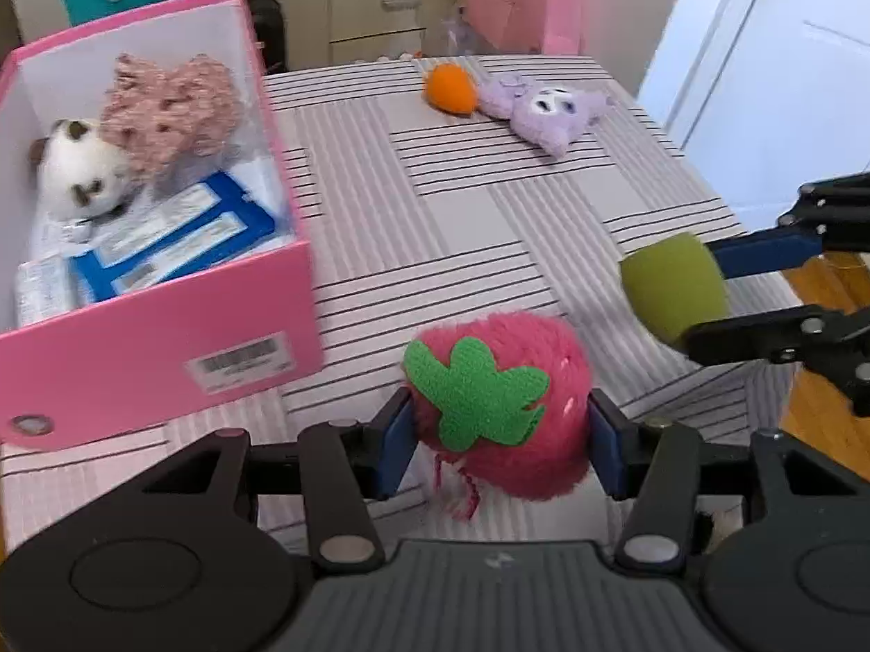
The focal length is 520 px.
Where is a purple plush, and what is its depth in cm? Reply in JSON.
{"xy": [552, 117], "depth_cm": 41.3}
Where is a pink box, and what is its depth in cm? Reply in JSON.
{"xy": [105, 368], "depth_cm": 17.8}
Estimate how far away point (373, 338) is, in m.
0.297
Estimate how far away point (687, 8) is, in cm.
63.7
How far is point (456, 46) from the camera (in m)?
1.126
